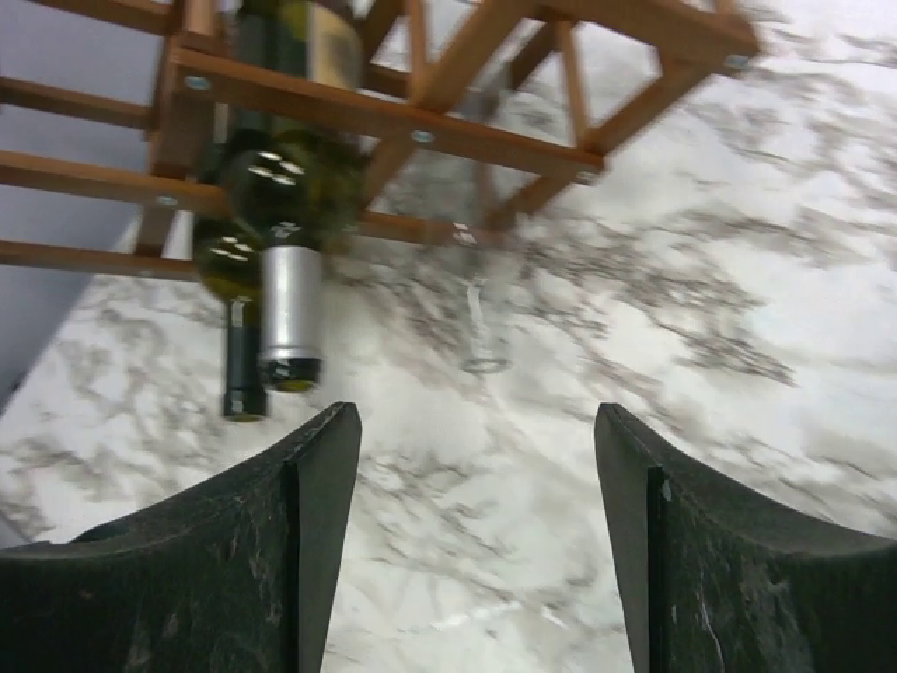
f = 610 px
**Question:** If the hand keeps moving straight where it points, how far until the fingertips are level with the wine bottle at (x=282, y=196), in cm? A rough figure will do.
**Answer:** About 17 centimeters, forward only.

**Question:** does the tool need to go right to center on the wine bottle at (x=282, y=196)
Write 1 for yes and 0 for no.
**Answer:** 0

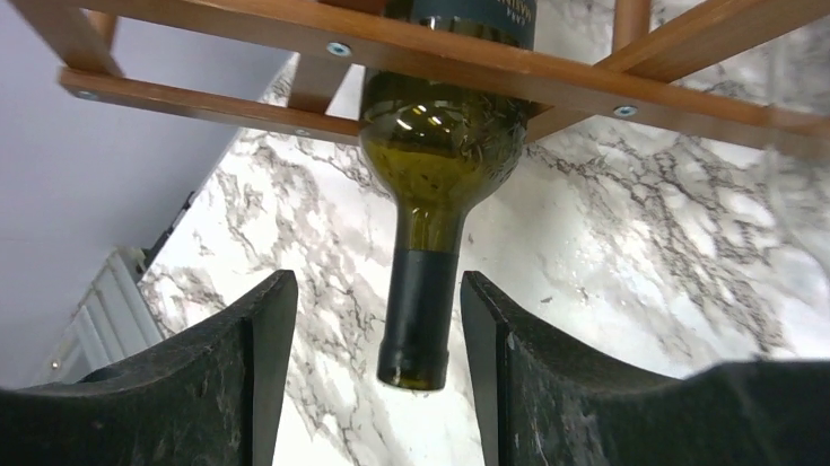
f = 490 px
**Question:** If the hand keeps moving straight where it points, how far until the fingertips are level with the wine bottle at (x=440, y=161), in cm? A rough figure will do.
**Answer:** About 6 centimeters, forward only.

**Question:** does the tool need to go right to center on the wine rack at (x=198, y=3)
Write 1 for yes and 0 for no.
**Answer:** 0

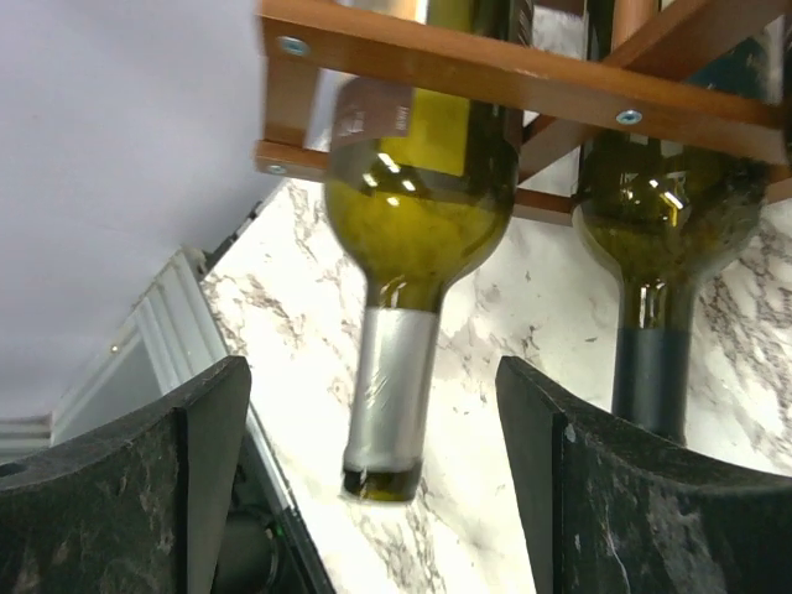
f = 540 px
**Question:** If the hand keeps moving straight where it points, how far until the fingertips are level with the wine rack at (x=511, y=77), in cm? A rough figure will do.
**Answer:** About 7 centimeters, forward only.

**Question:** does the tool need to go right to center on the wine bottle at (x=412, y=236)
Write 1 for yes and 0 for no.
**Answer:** 1

